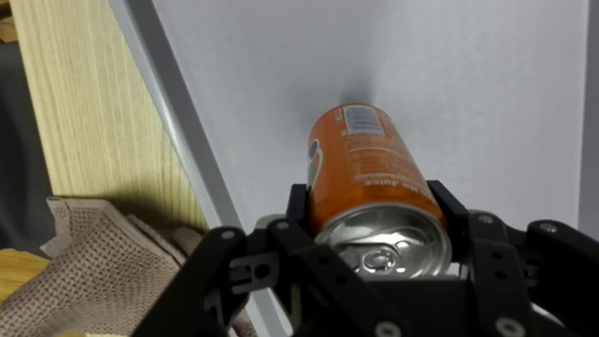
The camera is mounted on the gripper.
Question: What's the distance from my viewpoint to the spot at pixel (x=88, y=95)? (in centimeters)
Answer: ~25.1 centimeters

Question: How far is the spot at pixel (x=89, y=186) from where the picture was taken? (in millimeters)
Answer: ~282 millimeters

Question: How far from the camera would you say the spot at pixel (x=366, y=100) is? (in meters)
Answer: ~0.242 meters

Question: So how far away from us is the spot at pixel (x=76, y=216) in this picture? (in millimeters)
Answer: ~286 millimeters

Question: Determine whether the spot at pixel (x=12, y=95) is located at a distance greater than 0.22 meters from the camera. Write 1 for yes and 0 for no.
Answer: 1

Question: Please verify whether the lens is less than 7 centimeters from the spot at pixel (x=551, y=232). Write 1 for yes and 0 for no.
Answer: 0

